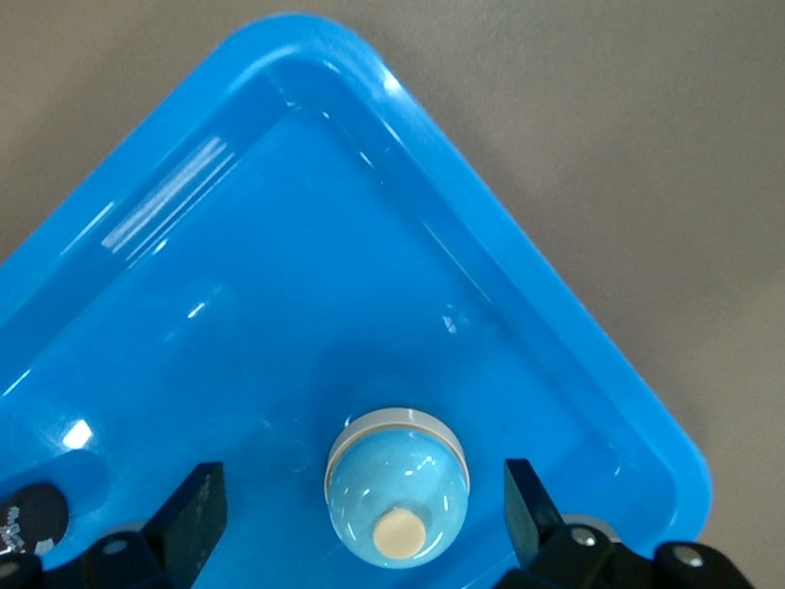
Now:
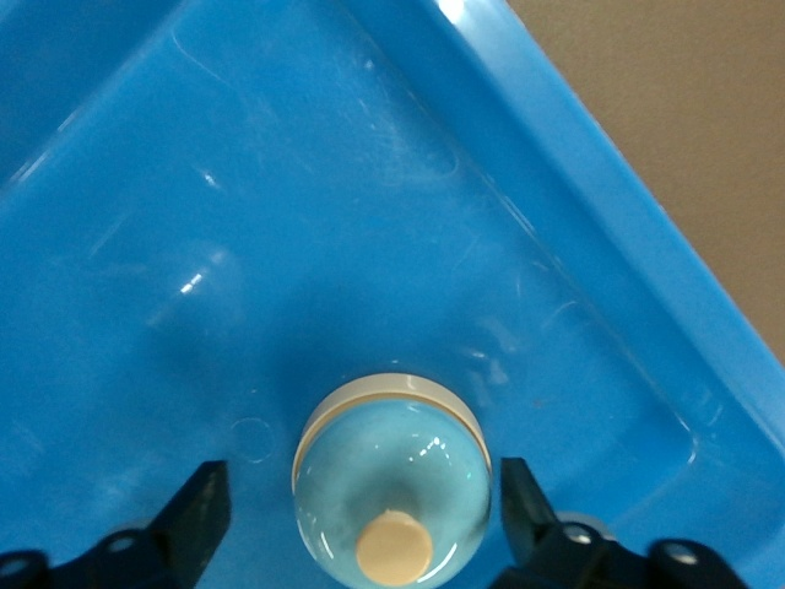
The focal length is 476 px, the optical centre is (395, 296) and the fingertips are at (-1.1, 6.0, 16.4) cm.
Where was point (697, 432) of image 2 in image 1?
[620, 451]
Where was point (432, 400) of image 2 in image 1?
[426, 429]
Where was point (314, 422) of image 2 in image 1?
[341, 444]
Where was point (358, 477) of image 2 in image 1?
[373, 484]
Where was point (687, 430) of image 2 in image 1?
[613, 449]
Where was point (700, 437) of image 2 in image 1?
[622, 455]
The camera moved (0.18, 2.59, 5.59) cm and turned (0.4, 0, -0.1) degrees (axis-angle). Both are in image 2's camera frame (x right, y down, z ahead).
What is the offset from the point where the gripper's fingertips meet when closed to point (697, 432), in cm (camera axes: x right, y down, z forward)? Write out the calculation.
Match in image 1: (620, 451)
Lens distortion: small
Corrected for the turn = (620, 451) rotated by (-0.4, 0, 0.1) degrees = (620, 455)
Parallax in x = 620 - 697 = -77 px
Pixels from centre = 620 - 395 = 225 px
Depth = (focal length * move right - pixels from centre * move ahead) / parallax = (476 * 0.18 - 225 * 5.59) / (-77) = (85.68 - 1257.75) / (-77) = -1172.07 / (-77) = 15.2 cm
Right of the camera ~ 9.8 cm
Down from the camera ~ 4.4 cm
From the fingertips = (right, down, depth) - fingertips = (9.8, 4.4, 15.2) - (-1.1, 6.0, 16.4) = (10.9, -1.6, -1.2) cm
Between the fingers? no
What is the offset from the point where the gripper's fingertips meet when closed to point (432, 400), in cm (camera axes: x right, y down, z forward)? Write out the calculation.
Match in image 1: (426, 429)
Lens distortion: small
Corrected for the turn = (426, 429) rotated by (-0.4, 0, 0.1) degrees = (426, 433)
Parallax in y = 433 - 400 = 33 px
Pixels from centre = 433 - 296 = 137 px
Depth = (focal length * move down - pixels from centre * move ahead) / parallax = (476 * 2.59 - 137 * 5.59) / 33 = (1232.84 - 765.83) / 33 = 467.01 / 33 = 14.2 cm
Right of the camera = (x - centre x) * depth / focal length = (432 - 395) * 14.2 / 476 = 1.1 cm
Down from the camera = (y - centre y) * depth / focal length = (400 - 296) * 14.2 / 476 = 3.1 cm
From the fingertips = (right, down, depth) - fingertips = (1.1, 3.1, 14.2) - (-1.1, 6.0, 16.4) = (2.2, -2.9, -2.2) cm
Between the fingers? no
